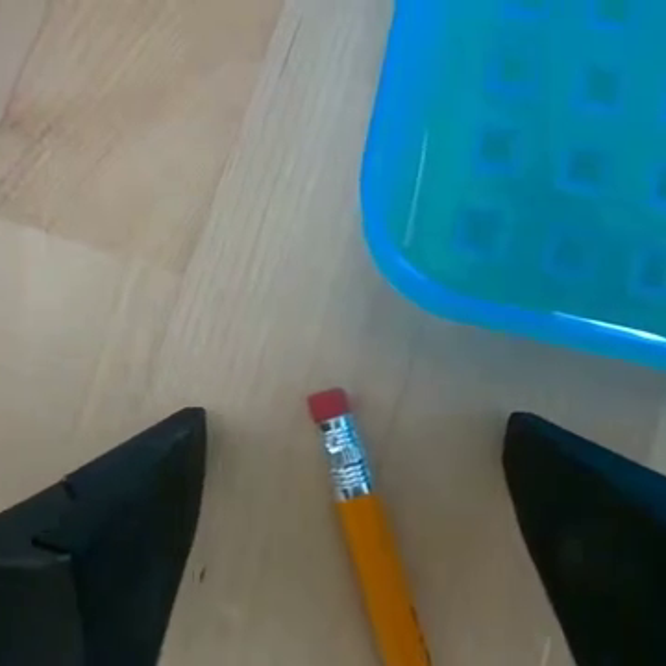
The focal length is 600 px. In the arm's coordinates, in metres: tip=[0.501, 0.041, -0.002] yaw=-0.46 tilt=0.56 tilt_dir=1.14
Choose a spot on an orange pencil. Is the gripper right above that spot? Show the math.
Orange pencil: at (361, 528)
Going straight down, the gripper lands at: (358, 443)
Gap right in the image ≈ -0.001 m
Gap up in the image ≈ -0.014 m
Image right, in the arm's axes = (cos(yaw), sin(yaw)) = (cos(-0.46), sin(-0.46)) = (0.896, -0.444)
Image up, in the arm's axes = (-sin(yaw), cos(yaw)) = (0.444, 0.896)
Move = gap right × image right + gap up × image up = -0.001 × (0.896, -0.444) + (-0.014) × (0.444, 0.896) = (-0.007, -0.012) m
Goal = tip + move = (0.501, 0.041) + (-0.007, -0.012) = (0.494, 0.029) m
Distance to move = √((-0.007)² + (-0.012)²) = 0.014 m
Lined up (within 0.02 m)? 0.014 < 0.02, so yes
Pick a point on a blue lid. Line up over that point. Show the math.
Blue lid: at (631, 176)
Going straight down, the gripper lands at: (358, 443)
Gap right in the image ≈ 0.050 m
Gap up in the image ≈ 0.048 m
Image right, in the arm's axes = (cos(yaw), sin(yaw)) = (cos(-0.46), sin(-0.46)) = (0.896, -0.444)
Image up, in the arm's axes = (-sin(yaw), cos(yaw)) = (0.444, 0.896)
Move = gap right × image right + gap up × image up = 0.050 × (0.896, -0.444) + 0.048 × (0.444, 0.896) = (0.066, 0.021) m
Goal = tip + move = (0.501, 0.041) + (0.066, 0.021) = (0.567, 0.062) m
Distance to move = √(0.066² + 0.021²) = 0.069 m
Lined up to begin with (within 0.02 m)? 0.069 ≥ 0.02, so no
